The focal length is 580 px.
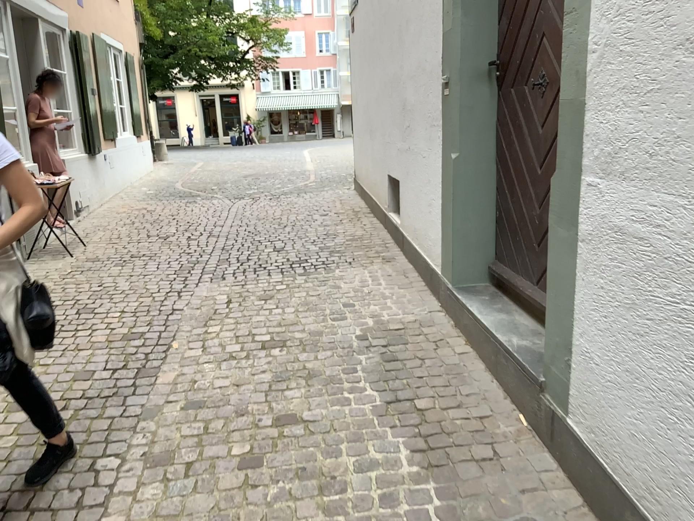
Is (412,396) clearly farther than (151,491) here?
Yes

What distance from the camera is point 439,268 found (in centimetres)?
366

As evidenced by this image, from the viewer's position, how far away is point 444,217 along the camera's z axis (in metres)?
3.47

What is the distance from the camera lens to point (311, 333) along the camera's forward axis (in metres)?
3.41

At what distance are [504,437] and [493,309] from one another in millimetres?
864

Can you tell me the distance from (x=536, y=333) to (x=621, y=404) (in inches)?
35.9

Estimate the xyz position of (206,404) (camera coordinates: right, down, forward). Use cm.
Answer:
(-63, 67, 271)

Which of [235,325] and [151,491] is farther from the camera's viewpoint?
[235,325]

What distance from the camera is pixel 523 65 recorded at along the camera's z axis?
2.87 meters

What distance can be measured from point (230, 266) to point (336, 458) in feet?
9.42

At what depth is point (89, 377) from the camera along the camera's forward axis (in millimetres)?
3051

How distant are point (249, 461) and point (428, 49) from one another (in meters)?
2.76

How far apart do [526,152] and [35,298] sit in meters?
2.30

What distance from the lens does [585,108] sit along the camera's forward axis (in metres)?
1.81

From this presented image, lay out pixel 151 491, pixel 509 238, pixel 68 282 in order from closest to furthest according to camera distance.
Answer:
pixel 151 491, pixel 509 238, pixel 68 282

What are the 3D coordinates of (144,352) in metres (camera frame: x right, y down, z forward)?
(-1.13, 0.53, 3.30)

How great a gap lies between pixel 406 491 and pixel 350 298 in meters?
1.99

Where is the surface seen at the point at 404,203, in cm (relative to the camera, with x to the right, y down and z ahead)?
(53, -48, 484)

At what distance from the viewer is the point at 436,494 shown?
6.64ft

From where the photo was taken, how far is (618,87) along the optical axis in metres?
1.64

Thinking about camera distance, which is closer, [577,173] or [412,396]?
[577,173]

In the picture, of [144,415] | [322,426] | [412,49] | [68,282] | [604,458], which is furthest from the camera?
[68,282]

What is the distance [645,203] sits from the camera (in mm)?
1531
